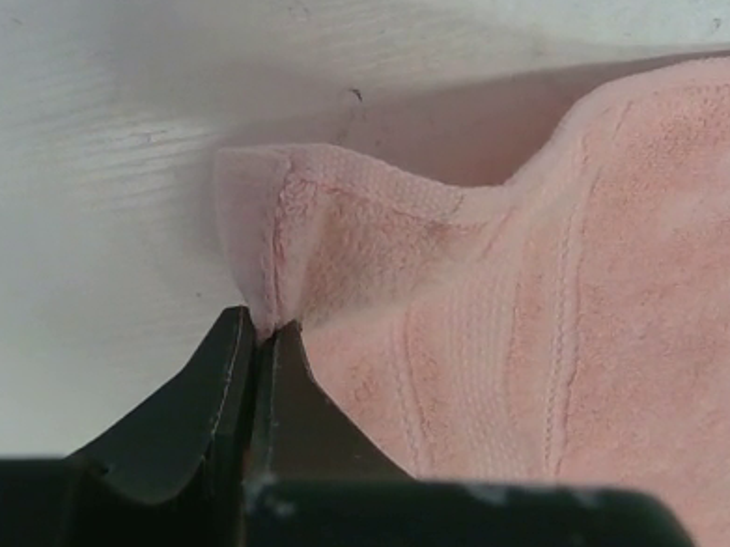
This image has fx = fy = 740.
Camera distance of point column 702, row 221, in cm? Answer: around 22.5 cm
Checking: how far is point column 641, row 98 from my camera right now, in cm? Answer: around 19.8 cm
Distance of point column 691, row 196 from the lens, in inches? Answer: around 8.6 in
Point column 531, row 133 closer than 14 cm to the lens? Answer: no
